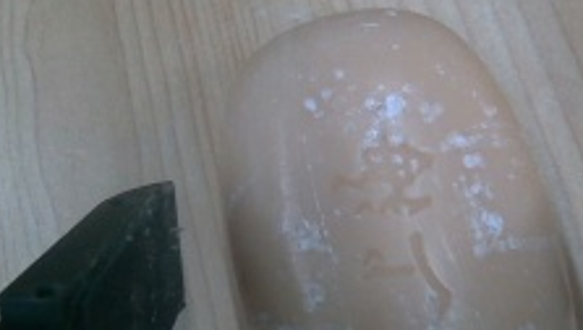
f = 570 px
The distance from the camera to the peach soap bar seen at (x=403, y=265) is 88mm.
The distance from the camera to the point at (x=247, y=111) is 88mm.
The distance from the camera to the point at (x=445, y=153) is 92mm.
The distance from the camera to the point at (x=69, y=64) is 137mm.
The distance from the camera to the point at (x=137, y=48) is 135mm.
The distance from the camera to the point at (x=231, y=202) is 86mm.
